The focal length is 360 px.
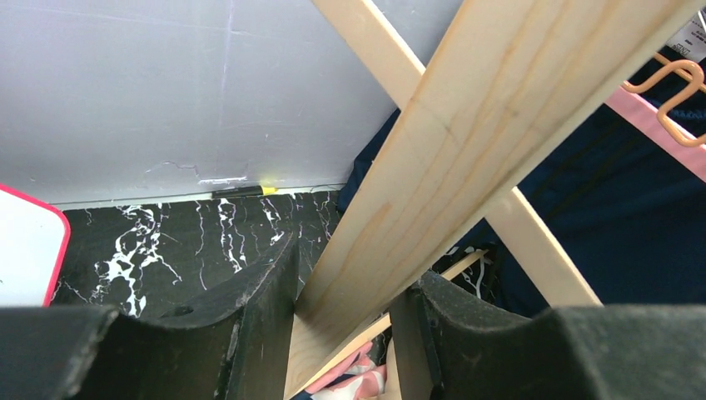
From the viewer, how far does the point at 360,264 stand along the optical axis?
0.097m

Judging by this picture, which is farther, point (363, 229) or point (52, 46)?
point (52, 46)

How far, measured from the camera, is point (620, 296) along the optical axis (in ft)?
1.320

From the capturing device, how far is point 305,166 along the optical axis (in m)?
0.581

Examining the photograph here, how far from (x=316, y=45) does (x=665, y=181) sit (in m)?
0.387

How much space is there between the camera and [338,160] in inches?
23.49

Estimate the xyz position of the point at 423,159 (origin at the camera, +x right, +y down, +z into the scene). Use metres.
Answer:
(0.015, -0.009, 0.072)

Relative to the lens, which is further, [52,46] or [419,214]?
[52,46]

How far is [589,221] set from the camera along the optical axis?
0.401 m

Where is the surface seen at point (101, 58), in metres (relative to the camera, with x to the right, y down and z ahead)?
(-0.243, -0.143, 0.353)

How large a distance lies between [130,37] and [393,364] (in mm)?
407

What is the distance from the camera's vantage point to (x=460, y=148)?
0.066 meters

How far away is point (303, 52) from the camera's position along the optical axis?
427 millimetres

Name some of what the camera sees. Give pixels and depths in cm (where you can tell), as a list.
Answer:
- table (167, 242): 46.0 cm
- hanger (688, 66)

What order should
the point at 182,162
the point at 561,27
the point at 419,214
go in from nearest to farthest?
the point at 561,27
the point at 419,214
the point at 182,162

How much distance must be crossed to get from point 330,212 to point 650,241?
0.398 m

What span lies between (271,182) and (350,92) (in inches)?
7.45

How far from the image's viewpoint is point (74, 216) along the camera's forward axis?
44.2 cm
